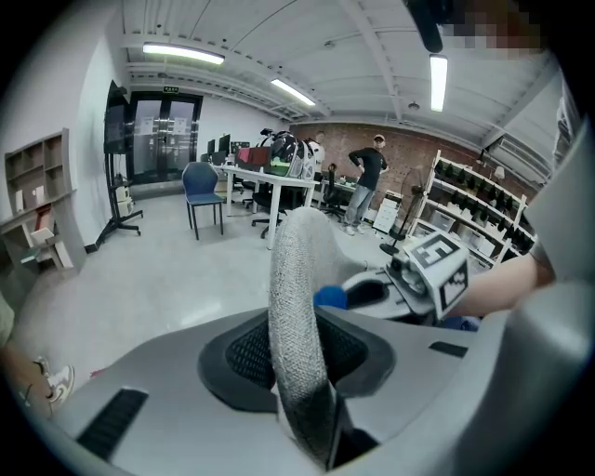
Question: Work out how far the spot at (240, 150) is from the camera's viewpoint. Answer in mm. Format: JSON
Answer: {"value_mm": 1461}

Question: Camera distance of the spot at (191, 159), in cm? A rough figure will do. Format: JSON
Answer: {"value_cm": 297}

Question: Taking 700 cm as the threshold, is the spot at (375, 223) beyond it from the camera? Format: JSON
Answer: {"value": false}

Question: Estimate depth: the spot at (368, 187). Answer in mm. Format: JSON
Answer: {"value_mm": 2069}

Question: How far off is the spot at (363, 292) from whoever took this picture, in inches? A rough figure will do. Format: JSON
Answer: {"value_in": 8}

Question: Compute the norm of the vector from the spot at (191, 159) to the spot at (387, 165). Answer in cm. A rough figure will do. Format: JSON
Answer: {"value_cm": 453}

